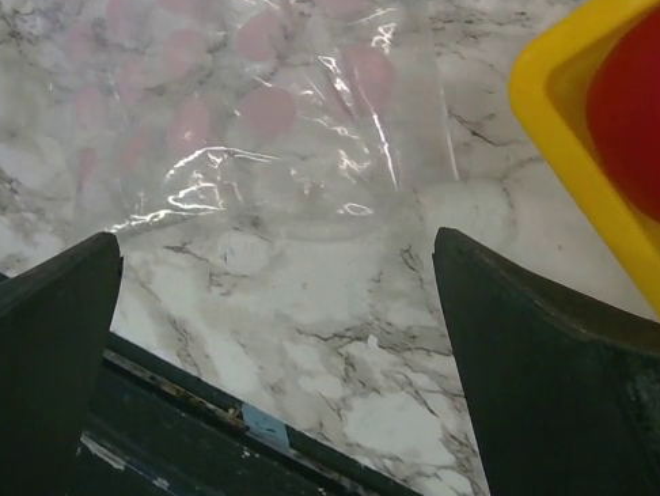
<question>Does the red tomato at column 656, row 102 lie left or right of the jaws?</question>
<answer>right</answer>
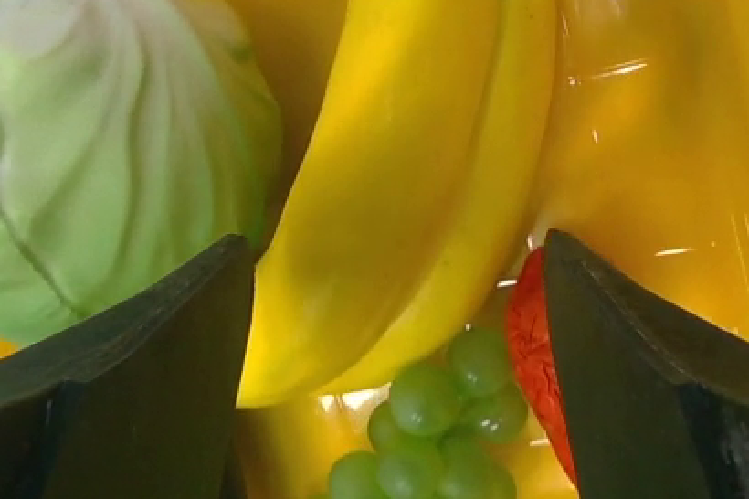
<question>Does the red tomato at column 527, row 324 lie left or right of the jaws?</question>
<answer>right</answer>
